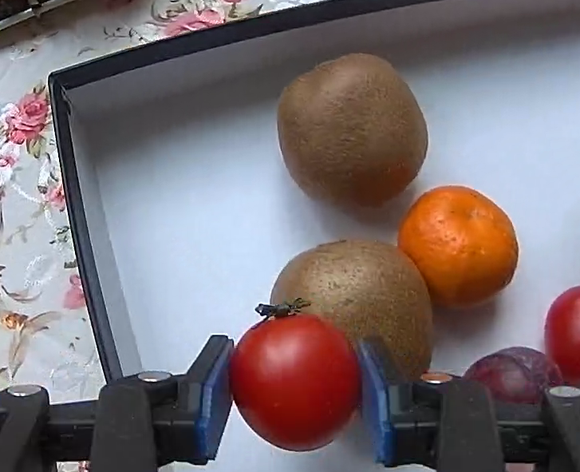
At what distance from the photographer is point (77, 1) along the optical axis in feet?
0.829

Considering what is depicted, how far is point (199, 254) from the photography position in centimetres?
22.0

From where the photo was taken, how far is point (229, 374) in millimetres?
133

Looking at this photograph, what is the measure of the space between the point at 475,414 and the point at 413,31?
187 millimetres

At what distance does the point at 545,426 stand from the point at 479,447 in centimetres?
2.0

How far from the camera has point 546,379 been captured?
18.1 cm

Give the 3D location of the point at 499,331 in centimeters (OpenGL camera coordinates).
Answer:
(7.9, -3.7, -21.6)

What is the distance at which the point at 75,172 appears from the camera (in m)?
0.194

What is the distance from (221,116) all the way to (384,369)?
0.142 metres

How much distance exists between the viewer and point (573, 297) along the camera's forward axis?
0.201 m

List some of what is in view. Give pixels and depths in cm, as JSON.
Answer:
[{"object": "glossy red tomato", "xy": [296, 380], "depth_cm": 12.7}, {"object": "kiwis", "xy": [352, 128], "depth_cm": 18.9}]

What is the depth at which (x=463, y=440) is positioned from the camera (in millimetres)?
82

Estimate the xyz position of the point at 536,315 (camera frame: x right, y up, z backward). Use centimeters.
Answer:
(9.6, -3.2, -21.8)

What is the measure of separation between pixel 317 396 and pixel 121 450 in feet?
0.189

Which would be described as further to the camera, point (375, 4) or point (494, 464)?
point (375, 4)

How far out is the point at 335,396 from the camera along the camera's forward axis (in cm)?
12.9

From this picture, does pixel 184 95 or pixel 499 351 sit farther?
pixel 184 95

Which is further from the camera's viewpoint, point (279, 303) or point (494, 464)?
point (279, 303)
